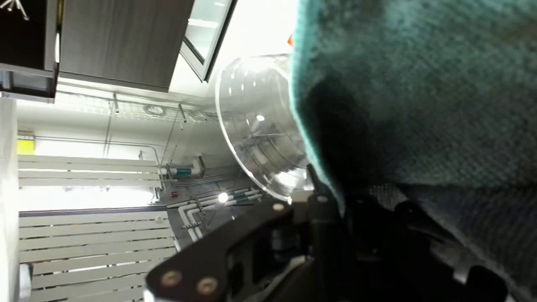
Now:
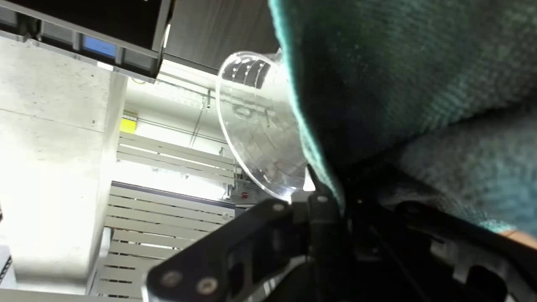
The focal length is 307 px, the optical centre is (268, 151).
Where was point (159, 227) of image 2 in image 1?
[86, 248]
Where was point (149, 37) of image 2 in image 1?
[39, 58]
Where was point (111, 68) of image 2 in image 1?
[1, 94]
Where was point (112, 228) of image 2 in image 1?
[30, 263]
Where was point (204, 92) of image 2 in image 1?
[109, 96]
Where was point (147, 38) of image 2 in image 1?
[36, 59]
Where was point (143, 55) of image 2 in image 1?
[35, 76]
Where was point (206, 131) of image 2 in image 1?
[120, 137]
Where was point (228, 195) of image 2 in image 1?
[157, 198]
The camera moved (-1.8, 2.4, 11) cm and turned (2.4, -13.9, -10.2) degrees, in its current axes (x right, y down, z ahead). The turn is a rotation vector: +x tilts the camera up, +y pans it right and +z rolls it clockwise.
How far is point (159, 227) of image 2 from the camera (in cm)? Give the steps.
Match in image 1: (86, 248)
Lens distortion: small
Without the rotation = (86, 248) rotated by (-2.4, 13.9, 10.2) degrees = (160, 227)
Shift in x = 160 - 159 = 1 px, too small to triangulate
Depth ≈ 339.7 cm
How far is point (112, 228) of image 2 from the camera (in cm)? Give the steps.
Match in image 1: (30, 263)
Lens distortion: small
Without the rotation = (30, 263) rotated by (-2.4, 13.9, 10.2) degrees = (116, 228)
Shift in x = 116 - 112 = 4 px, too small to triangulate
Depth ≈ 317.9 cm
